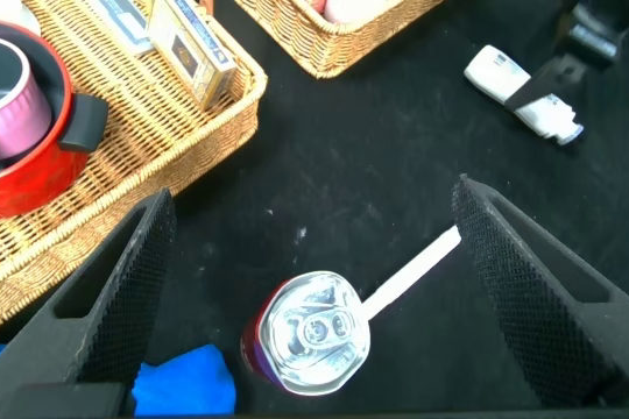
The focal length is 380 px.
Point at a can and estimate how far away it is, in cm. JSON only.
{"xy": [306, 333], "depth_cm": 17.0}
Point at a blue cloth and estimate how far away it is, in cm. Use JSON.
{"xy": [185, 388], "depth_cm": 24.5}
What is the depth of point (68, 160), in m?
0.288
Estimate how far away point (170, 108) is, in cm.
36.3
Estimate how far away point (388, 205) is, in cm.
37.1
